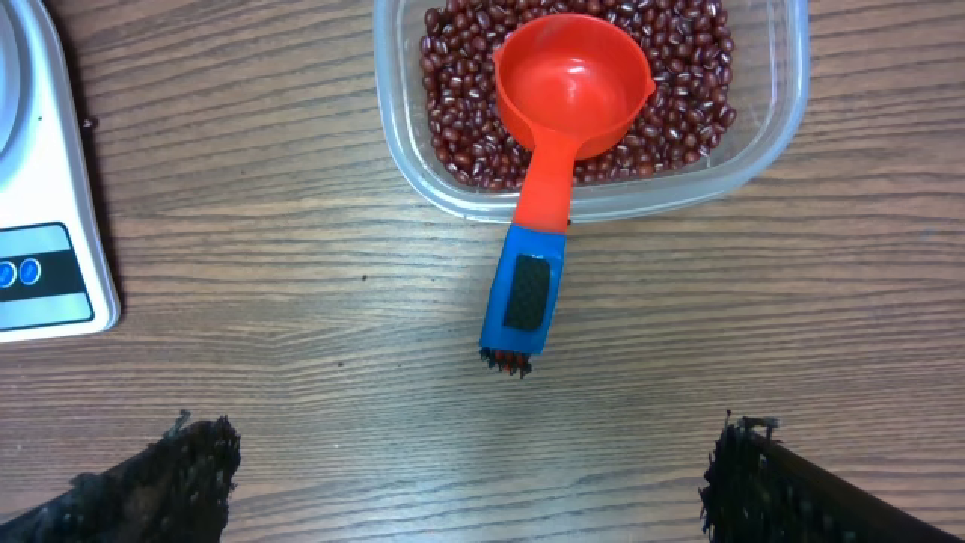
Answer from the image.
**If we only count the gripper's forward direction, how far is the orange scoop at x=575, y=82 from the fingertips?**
Still 6.7in.

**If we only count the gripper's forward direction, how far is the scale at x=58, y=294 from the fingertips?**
Still 6.3in.

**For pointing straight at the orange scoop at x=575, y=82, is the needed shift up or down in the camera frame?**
Up, in the camera frame.

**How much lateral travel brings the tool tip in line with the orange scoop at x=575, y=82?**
Probably 1.7in to the right.

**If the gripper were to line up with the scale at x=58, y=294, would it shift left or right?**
Left, judging by the image.

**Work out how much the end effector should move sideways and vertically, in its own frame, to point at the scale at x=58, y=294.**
Move the gripper 9.0in to the left and 2.0in down.

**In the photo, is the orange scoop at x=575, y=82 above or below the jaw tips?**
In the photo, the orange scoop at x=575, y=82 is above the jaw tips.

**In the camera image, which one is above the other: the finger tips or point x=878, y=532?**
The finger tips appear above point x=878, y=532 in the camera image.

